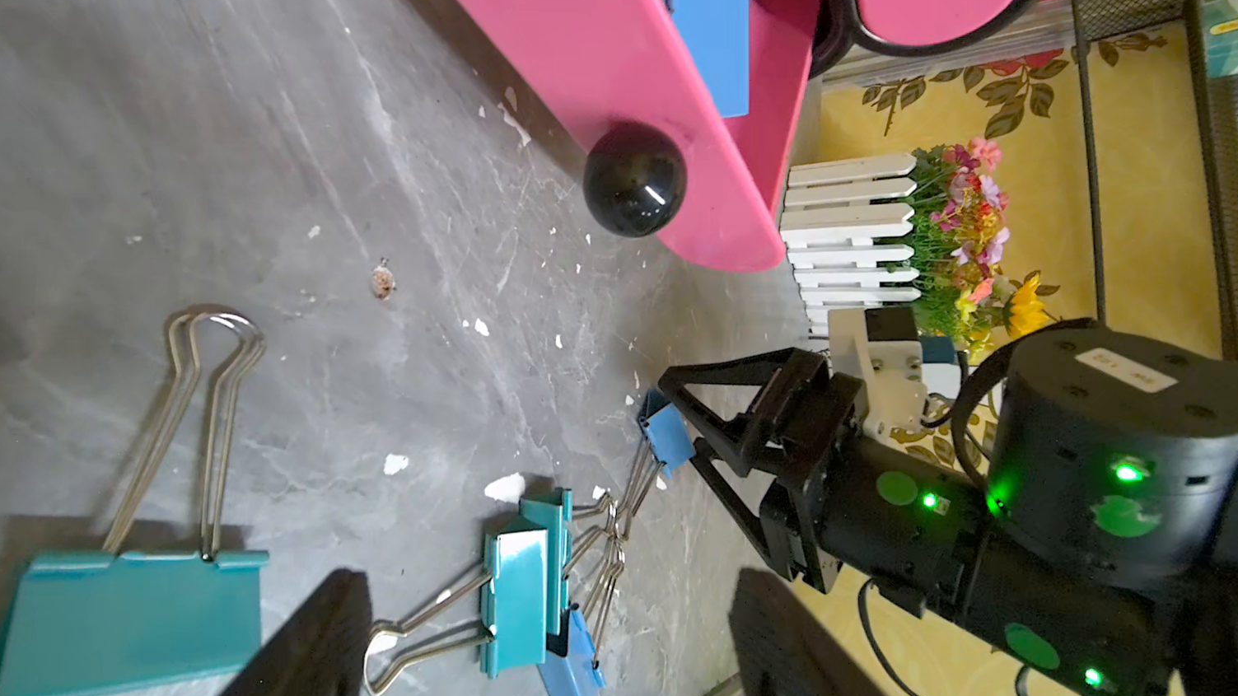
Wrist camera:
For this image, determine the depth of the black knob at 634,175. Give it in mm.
Its depth is about 149 millimetres.
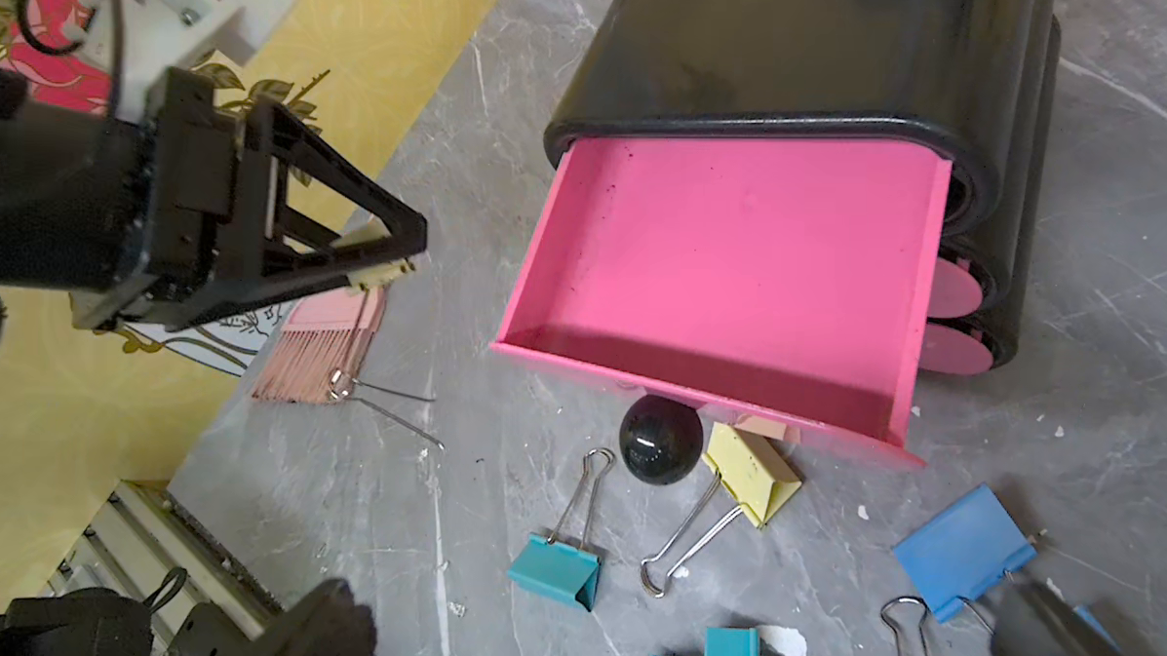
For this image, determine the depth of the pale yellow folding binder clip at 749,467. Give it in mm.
Its depth is about 342 millimetres.
